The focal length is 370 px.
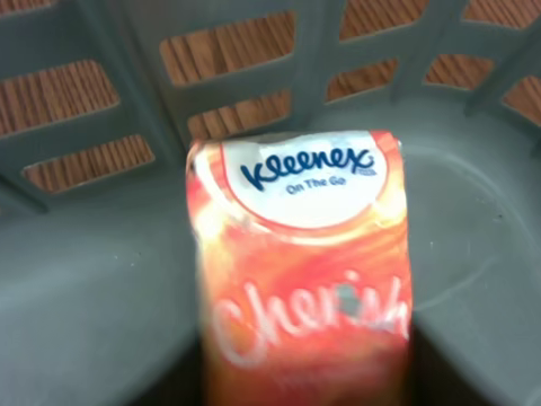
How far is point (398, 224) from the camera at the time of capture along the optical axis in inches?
2.88

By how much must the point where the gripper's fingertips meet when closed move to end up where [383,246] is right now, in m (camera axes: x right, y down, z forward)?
(0.015, -0.025, -0.022)

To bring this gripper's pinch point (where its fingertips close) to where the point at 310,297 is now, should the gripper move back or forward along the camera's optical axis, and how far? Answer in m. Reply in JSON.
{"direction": "back", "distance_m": 0.024}

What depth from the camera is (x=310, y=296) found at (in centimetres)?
7.1

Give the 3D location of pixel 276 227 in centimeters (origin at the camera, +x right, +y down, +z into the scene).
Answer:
(0.1, 0.5, 7.3)

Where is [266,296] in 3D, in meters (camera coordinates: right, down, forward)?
(-0.001, 0.018, 0.072)

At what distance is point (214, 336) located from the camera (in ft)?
0.24

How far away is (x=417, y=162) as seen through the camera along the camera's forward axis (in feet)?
0.43

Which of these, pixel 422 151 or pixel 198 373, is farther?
pixel 422 151

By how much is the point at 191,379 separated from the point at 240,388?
0.034 feet

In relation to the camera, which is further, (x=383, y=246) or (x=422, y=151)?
(x=422, y=151)

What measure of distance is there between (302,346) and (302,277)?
0.01 m

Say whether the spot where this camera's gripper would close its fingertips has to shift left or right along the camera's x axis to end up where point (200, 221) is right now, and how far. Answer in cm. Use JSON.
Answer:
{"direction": "left", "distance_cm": 2.2}

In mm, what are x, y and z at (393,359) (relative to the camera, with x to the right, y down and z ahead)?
(24, 30, 69)

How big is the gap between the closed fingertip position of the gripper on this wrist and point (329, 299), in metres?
0.03

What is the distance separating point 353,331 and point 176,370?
1.32 inches

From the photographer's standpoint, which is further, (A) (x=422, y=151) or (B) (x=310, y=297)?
(A) (x=422, y=151)

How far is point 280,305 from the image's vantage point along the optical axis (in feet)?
0.23

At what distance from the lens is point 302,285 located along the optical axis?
71 millimetres

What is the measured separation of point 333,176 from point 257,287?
2.8 centimetres

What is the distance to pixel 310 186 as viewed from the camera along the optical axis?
0.251 feet

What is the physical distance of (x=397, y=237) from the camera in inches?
2.86

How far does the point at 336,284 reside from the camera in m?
0.07
